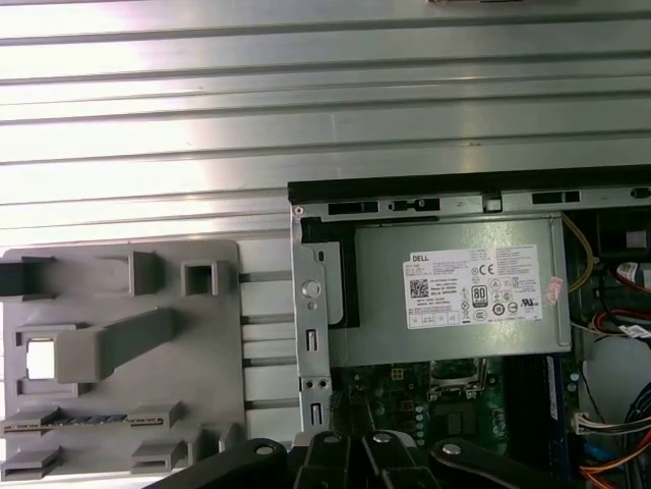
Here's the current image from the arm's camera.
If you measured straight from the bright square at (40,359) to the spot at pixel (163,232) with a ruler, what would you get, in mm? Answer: Estimated: 154 mm.
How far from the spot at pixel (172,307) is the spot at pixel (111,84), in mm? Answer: Looks like 225 mm.
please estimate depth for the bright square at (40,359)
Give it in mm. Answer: About 356 mm.
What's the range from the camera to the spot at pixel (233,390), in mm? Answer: Maybe 373 mm.
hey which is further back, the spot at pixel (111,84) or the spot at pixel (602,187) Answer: The spot at pixel (111,84) is the farther one.
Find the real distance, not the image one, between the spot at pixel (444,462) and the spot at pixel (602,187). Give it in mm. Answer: Best guess: 194 mm.
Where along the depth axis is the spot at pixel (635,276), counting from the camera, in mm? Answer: It's 313 mm away.
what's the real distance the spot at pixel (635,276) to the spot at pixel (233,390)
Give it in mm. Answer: Just about 353 mm.
